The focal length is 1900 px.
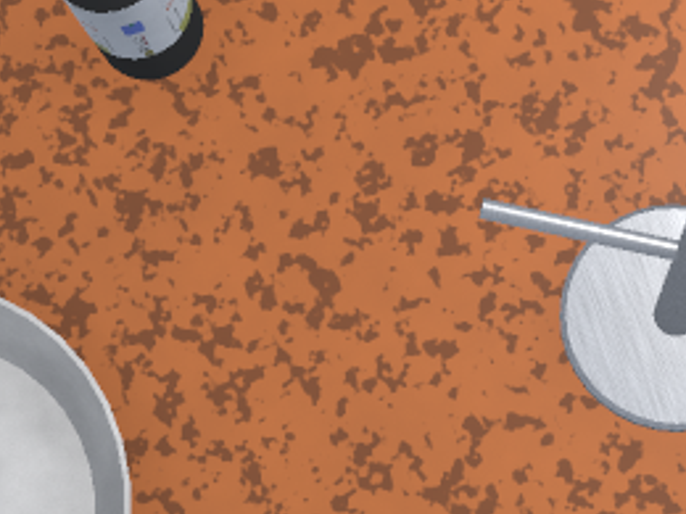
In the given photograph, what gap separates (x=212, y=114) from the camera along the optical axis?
40.87 inches

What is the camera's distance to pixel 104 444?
3.203ft

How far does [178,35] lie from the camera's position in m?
1.004

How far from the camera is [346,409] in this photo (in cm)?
99.9

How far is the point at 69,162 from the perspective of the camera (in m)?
1.040

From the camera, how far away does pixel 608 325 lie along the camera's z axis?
0.981m
